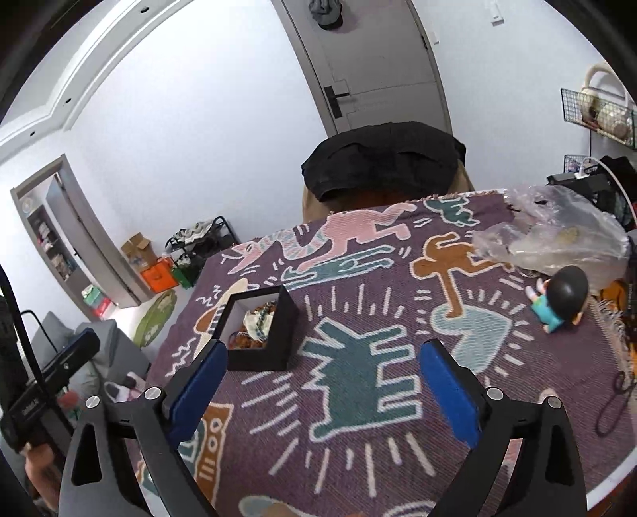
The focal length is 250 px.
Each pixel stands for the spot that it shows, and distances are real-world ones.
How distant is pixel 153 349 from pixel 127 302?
1.383 metres

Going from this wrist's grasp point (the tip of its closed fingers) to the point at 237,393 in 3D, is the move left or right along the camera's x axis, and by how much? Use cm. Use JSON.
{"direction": "left", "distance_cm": 12.3}

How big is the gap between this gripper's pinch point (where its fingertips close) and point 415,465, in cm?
18.6

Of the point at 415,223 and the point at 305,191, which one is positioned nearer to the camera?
the point at 415,223

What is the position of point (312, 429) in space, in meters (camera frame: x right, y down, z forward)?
(-0.012, 0.181, 0.244)

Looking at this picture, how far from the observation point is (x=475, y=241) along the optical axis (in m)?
0.331

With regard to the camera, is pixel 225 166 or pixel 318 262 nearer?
pixel 318 262

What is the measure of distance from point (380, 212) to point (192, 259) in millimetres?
1944

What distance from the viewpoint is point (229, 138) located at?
1523 mm

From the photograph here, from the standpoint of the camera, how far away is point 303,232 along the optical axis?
575 mm

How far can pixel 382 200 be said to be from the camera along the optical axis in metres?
0.725

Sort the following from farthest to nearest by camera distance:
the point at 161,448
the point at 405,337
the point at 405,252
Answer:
the point at 405,252 > the point at 405,337 > the point at 161,448

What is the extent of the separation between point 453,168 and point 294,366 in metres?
0.630

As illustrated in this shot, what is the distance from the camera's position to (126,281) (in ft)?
7.311

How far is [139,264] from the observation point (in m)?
2.143

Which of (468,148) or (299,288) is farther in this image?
(468,148)

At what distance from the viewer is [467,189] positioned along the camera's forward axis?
586mm

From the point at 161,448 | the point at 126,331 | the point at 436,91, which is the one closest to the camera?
the point at 161,448

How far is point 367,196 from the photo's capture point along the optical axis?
2.379 feet

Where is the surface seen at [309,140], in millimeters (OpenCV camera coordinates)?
(-93, -933, 1543)

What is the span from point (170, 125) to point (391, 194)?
183.3cm

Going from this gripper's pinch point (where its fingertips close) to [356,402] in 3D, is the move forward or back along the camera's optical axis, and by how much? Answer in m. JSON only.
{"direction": "forward", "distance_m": 0.127}

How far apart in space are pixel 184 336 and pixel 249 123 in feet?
5.197

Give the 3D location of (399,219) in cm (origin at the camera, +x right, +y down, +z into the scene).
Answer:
(16.6, -11.8, 50.6)

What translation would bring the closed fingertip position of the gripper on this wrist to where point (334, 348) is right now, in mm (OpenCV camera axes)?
(16, 65, 196)

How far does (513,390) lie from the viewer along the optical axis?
0.606ft

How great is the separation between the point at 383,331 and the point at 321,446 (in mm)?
171
